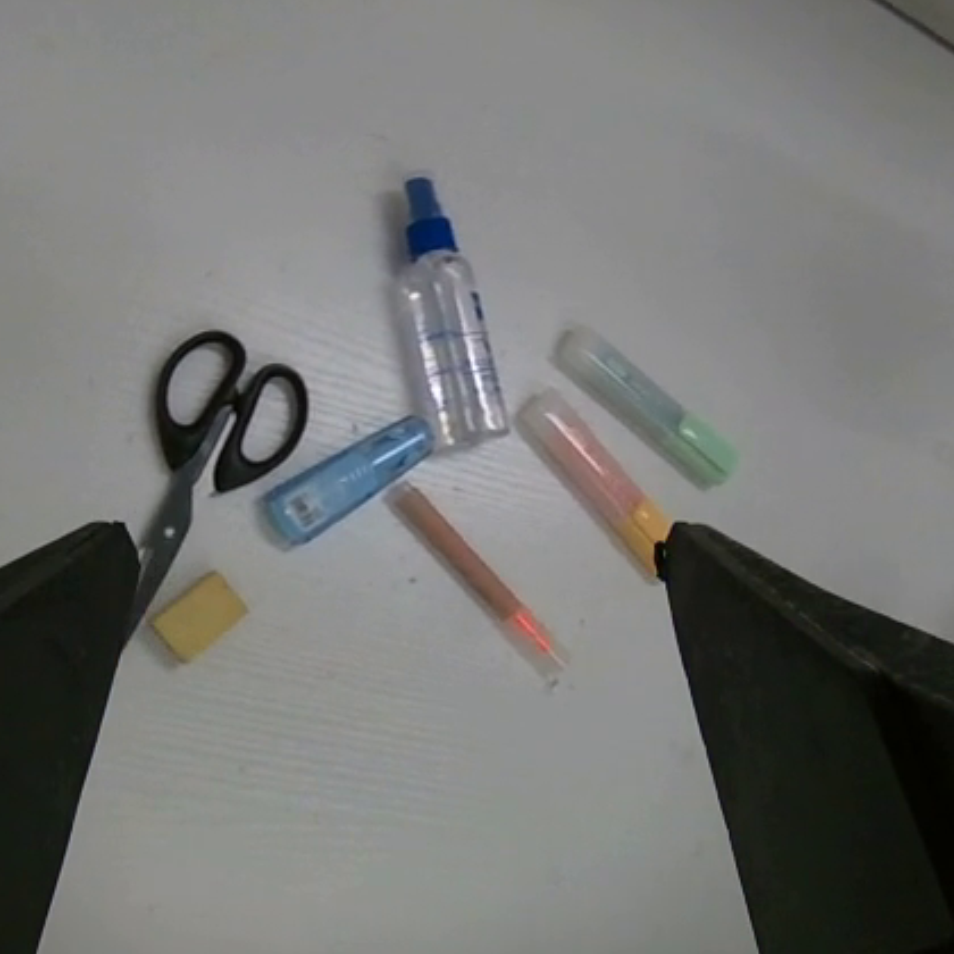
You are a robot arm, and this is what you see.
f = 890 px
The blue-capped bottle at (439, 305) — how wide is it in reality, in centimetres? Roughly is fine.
4 cm
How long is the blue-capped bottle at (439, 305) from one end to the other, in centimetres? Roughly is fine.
13 cm
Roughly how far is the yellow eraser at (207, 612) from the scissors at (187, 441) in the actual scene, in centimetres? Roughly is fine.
7 cm
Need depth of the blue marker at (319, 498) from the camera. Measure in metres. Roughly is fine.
0.37 m
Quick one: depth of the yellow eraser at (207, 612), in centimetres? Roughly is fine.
35 cm
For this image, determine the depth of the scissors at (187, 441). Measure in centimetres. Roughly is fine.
36 cm
